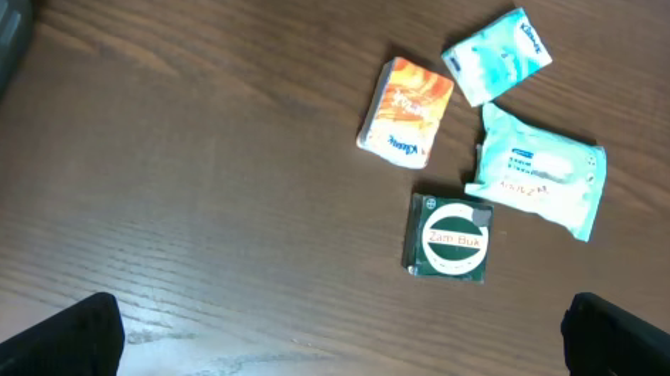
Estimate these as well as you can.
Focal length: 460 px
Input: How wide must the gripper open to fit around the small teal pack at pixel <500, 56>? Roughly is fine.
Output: 5 cm
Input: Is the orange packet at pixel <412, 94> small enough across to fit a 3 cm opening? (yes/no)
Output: no
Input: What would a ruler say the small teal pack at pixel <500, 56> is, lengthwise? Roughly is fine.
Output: 8 cm
